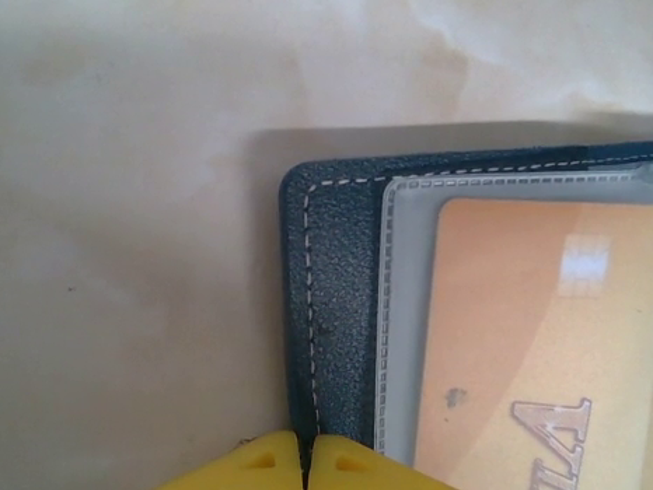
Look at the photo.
Using depth, how far is the tan card marked VIP near [550, 384] from point [351, 422]?
(A) 0.115 m (B) 0.064 m (C) 0.036 m
C
checking depth order, point [52, 420] or the tan card marked VIP near [550, 384] nearer the camera?
(A) the tan card marked VIP near [550, 384] (B) point [52, 420]
B
Estimate, in the real 3D scene, the distance from point [506, 461] to point [499, 297].
(A) 0.136 m (B) 0.065 m (C) 0.015 m (D) 0.031 m
D
How far from the camera would you say point [506, 461] is?
(A) 0.033 m (B) 0.099 m (C) 0.172 m (D) 0.057 m
B
In terms of distance to the camera, which is greater: point [582, 63] or point [233, 157]?
(A) point [582, 63] (B) point [233, 157]
A
